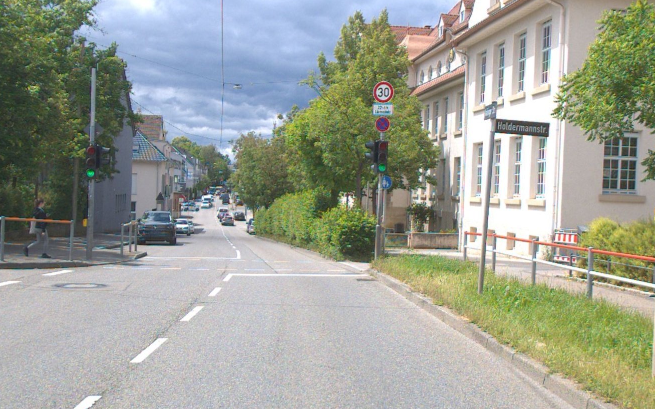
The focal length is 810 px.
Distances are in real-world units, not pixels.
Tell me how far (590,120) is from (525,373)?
9.31 meters

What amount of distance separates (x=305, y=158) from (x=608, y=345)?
26051 mm

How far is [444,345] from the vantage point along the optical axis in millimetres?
9374

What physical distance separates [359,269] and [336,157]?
7.30 m

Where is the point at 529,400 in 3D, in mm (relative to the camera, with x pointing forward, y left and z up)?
(6592, -1651, -1527)

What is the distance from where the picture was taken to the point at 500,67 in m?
35.2

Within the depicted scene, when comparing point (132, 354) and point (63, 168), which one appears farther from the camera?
point (63, 168)

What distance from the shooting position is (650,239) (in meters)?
15.6

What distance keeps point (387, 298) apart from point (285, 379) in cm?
727

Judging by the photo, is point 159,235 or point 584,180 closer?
point 584,180

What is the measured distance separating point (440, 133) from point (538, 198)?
25.9 metres

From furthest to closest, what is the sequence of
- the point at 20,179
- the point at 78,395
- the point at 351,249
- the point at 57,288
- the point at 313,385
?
the point at 20,179, the point at 351,249, the point at 57,288, the point at 313,385, the point at 78,395

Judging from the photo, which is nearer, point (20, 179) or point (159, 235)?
point (20, 179)

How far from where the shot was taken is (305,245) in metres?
36.8

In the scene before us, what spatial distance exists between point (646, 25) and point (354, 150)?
1234 centimetres

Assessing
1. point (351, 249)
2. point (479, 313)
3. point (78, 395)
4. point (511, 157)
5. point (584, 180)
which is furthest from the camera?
point (511, 157)

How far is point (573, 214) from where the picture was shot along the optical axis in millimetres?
27872

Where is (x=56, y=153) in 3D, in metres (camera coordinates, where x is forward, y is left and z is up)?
(39.70, 13.37, 2.39)

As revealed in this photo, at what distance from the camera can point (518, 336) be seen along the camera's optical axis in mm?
8751

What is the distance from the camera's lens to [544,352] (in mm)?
7955

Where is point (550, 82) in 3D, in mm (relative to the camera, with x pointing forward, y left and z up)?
(29125, -8045, 4186)

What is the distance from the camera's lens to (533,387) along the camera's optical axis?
7.13 meters

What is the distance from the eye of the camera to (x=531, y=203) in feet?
99.6
